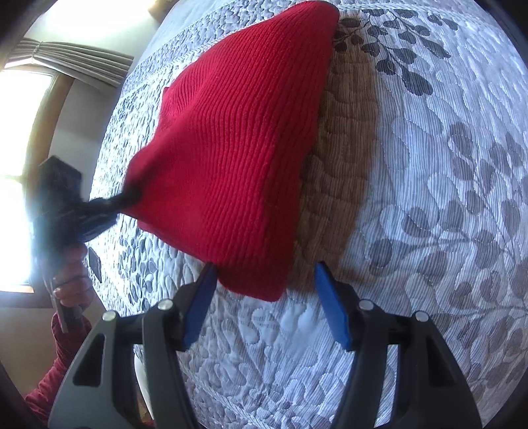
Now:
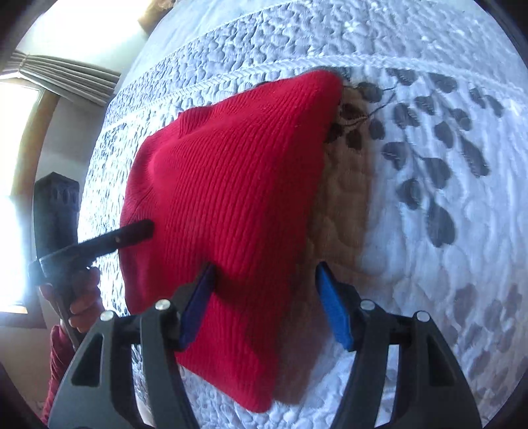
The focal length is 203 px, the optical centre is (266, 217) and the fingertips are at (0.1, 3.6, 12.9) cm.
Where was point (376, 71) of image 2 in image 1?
[355, 12]
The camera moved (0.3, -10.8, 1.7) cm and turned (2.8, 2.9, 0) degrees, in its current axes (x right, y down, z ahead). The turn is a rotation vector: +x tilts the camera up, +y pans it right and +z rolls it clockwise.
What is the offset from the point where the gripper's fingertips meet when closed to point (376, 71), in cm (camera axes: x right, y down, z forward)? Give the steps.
Same point in image 1: (355, 12)
Lens distortion: too large to triangulate
Depth ≈ 12.3 cm
Right of the camera ≈ 9.6 cm
Down from the camera ≈ -12.7 cm
From the fingertips = (right, down, depth) - fingertips = (9.6, -12.7, 12.3) - (0.1, 3.6, 12.9) = (9.5, -16.3, -0.6) cm
Would the fingertips close on that exact spot? no
